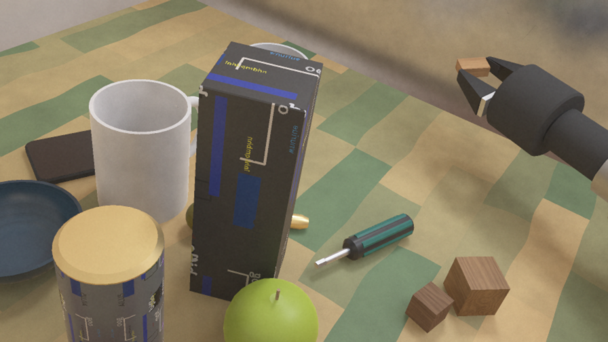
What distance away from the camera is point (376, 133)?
0.705 m

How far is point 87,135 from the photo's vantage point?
60.0 cm

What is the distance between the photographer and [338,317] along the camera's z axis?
0.479m

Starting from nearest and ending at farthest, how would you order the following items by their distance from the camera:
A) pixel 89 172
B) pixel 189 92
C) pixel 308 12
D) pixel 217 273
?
pixel 217 273
pixel 89 172
pixel 189 92
pixel 308 12

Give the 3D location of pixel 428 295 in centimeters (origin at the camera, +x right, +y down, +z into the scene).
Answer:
(10.6, 10.6, 48.0)

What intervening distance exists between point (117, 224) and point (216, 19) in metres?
0.591

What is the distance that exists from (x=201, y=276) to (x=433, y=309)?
0.194 metres

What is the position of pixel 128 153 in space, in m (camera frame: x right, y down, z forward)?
(-0.146, -0.015, 0.469)

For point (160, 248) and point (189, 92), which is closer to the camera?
point (160, 248)

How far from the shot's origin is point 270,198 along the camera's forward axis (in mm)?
395

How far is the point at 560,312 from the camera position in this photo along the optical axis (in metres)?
0.523

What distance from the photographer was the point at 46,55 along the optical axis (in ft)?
2.375

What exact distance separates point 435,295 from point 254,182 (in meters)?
0.200

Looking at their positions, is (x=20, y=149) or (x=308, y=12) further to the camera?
(x=308, y=12)

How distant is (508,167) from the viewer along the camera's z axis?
693mm

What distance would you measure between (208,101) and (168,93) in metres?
0.182

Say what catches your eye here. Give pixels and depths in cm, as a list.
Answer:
- mug (142, 156): 47.2 cm
- box (248, 165): 38.0 cm
- block (473, 66): 63.0 cm
- can (111, 275): 32.7 cm

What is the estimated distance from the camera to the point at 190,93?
70.8 centimetres
